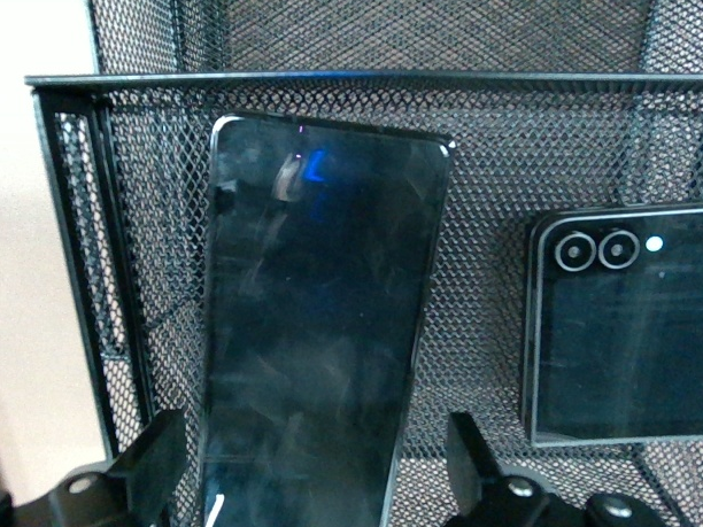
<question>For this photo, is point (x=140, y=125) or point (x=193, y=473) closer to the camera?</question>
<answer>point (x=140, y=125)</answer>
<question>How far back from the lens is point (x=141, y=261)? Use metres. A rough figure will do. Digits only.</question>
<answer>0.16</answer>
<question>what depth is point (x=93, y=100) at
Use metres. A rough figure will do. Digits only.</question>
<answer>0.13</answer>
